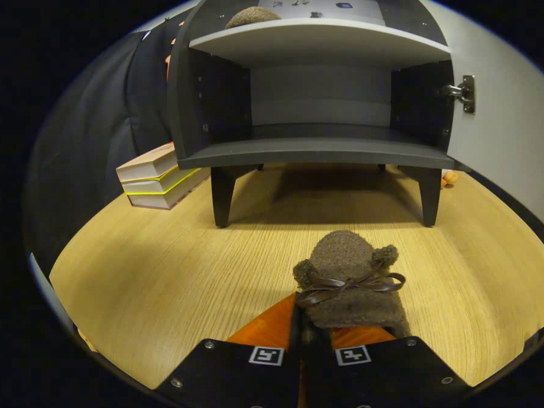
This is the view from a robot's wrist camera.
- Let me know the depth of the dark shoe cabinet located at [318, 153]. Use cm.
- 18 centimeters.
- How far is the wooden floor located at [157, 274] from me, looking through this camera (cm)?
- 20 centimeters.
- How far from the camera would you say the spot at [182, 195] is (cm)?
- 38 centimeters.
- Out of the spot at [314, 176] and the spot at [231, 246], which one is the farther away?
- The spot at [314, 176].
- What's the camera depth reading for the spot at [394, 104] (cm)?
- 31 centimeters.
- Give me the range from the camera to the spot at [230, 176]. Use cm.
- 25 centimeters.
- Can you tell how far the spot at [447, 138] is from the camera (cm)?
- 17 centimeters.
- Camera distance of the spot at [379, 198] (cm)?
- 31 centimeters.
